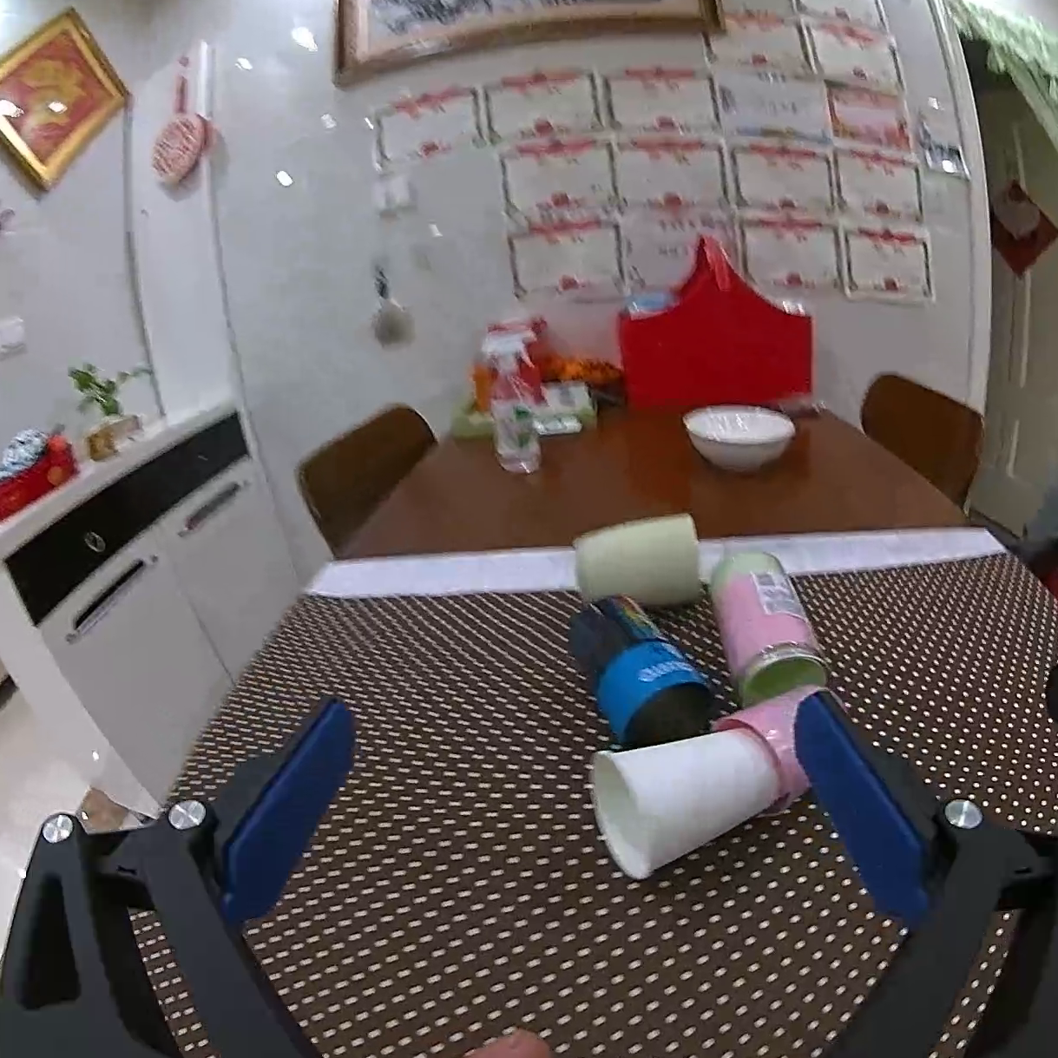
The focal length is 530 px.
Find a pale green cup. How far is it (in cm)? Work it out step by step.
Location: (638, 563)
Opposite edges: (574, 570), (700, 558)
Size in pixels = √((700 - 574)² + (570 - 558)²) = 127 px
Real size ≈ 10.5 cm
Depth = focal length · real size / size in pixels = 530 · 10.5 / 127 = 43.8 cm
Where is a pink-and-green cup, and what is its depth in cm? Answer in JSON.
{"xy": [768, 628], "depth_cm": 32.9}
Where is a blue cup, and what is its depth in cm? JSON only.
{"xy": [642, 672], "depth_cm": 31.2}
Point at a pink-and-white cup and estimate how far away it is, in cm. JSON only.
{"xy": [690, 793], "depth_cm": 23.3}
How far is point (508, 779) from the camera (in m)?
0.321
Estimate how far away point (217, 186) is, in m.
0.970
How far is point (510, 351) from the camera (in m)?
0.757
